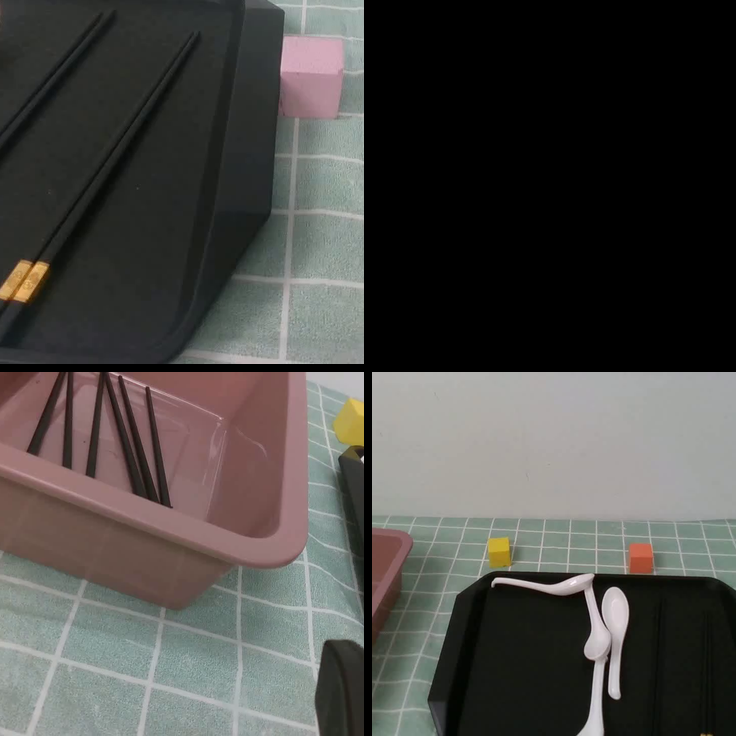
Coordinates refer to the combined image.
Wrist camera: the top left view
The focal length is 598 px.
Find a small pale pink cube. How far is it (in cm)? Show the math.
Location: (311, 76)
Opposite edges: (309, 117), (313, 37)
Apparent size = sqrt((313 - 309)**2 + (117 - 37)**2) = 80 px
Physical size ~ 4.6 cm
Distance from the camera = focal length * physical size / apparent size = 598 * 4.6 / 80 = 34.4 cm
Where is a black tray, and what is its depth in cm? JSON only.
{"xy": [252, 106], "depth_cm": 30.6}
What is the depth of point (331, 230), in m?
0.29
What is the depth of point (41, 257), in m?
0.27
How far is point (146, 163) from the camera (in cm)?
31.8
